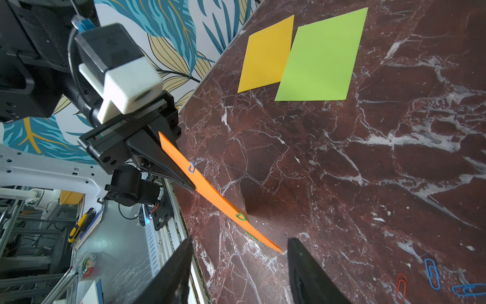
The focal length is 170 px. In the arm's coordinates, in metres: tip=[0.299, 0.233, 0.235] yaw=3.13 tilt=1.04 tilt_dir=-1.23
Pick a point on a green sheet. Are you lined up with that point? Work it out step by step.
Green sheet: pixel (318, 72)
Going straight down, the gripper lands at: (312, 247)
Gap right in the image ≈ 0.069 m
Gap up in the image ≈ 0.315 m
Image right, in the arm's axes = (cos(yaw), sin(yaw)) = (cos(3.13), sin(3.13)) = (-1.000, 0.012)
Image up, in the arm's axes = (-sin(yaw), cos(yaw)) = (-0.012, -1.000)
Move = gap right × image right + gap up × image up = 0.069 × (-1.000, 0.012) + 0.315 × (-0.012, -1.000) = (-0.073, -0.314) m
Target = tip + move = (0.299, 0.233) + (-0.073, -0.314) = (0.226, -0.081) m
Distance to move = √((-0.073)² + (-0.314)²) = 0.322 m
Lined up (within 0.02 m)? 0.322 ≥ 0.02, so no
